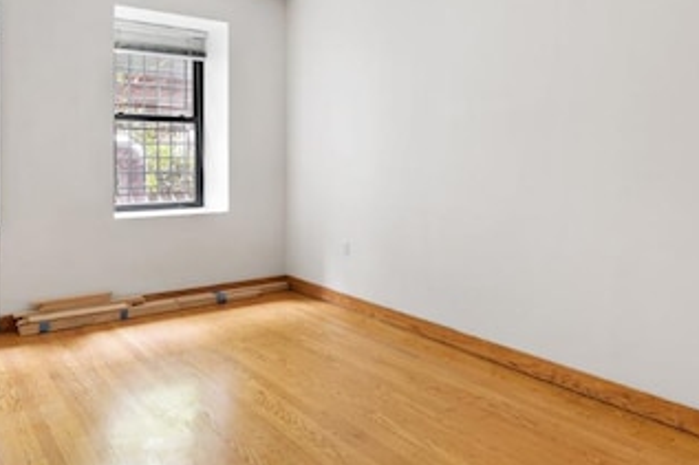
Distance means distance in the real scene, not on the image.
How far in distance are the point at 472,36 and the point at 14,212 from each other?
299 centimetres

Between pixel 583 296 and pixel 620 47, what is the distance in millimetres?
1175

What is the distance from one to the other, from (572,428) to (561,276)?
74 cm

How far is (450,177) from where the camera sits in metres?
3.55

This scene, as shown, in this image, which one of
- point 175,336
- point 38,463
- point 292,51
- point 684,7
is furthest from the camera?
point 292,51

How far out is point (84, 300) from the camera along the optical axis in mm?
3839

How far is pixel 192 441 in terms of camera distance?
2.34m

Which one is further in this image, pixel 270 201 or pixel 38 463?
pixel 270 201

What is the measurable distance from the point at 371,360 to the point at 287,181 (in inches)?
77.5

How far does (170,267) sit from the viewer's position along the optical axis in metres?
4.29

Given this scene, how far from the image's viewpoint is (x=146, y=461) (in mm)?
2181

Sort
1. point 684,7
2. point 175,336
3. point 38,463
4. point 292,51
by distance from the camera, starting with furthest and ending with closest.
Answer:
point 292,51 → point 175,336 → point 684,7 → point 38,463

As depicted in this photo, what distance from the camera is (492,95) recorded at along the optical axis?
3282 millimetres

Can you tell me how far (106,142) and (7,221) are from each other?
805 mm

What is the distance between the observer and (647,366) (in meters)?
2.81

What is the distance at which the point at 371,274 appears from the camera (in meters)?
4.15

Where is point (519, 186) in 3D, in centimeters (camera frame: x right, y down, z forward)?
(87, -26, 321)

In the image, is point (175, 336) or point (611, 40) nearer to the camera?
point (611, 40)

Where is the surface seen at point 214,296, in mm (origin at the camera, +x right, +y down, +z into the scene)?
(-1015, 453, 4355)

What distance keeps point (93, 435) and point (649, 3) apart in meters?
2.95

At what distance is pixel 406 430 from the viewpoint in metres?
2.55

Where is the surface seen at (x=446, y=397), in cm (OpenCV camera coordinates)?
(43, 74, 291)
